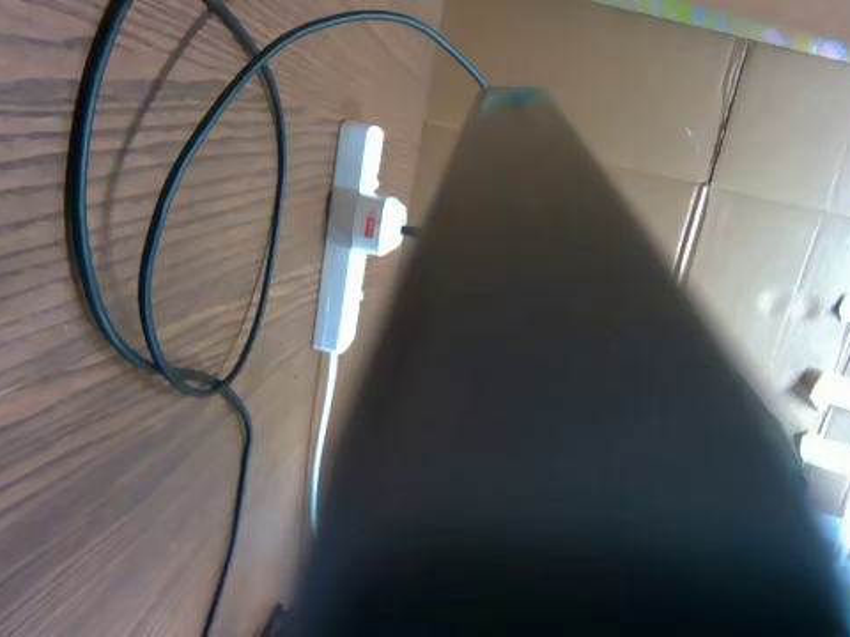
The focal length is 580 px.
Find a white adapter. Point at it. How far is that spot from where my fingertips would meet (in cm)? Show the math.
Where the fingertips would meet: pixel (502, 523), depth ≈ 9.5 cm
White adapter: pixel (367, 222), depth ≈ 48.4 cm
Forward = object depth - fingertip depth = 48.4 - 9.5 = 38.9 cm
Right of the fingertips ≈ -11.7 cm
Down from the fingertips ≈ -11.6 cm
Straight-line distance = √(forward² + right² + down²) = √(38.9² + (-11.7)² + (-11.6)²) = 42.2 cm
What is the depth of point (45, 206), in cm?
19.0
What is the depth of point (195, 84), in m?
0.260
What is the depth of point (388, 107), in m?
0.618
